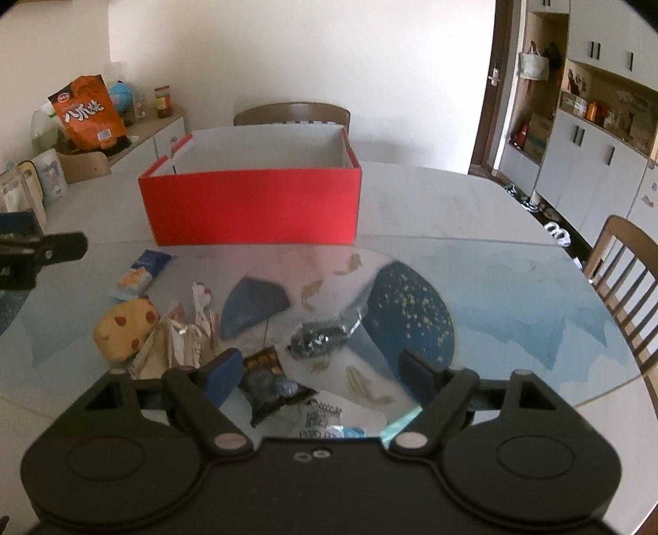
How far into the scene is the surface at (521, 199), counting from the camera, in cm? 213 centimeters.
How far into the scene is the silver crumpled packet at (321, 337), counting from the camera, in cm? 24 centimeters.
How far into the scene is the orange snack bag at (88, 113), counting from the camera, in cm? 52 centimeters.
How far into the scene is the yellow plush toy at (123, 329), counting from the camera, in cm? 24 centimeters.
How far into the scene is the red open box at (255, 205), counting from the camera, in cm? 35 centimeters.
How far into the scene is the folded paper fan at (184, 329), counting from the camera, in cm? 24 centimeters.
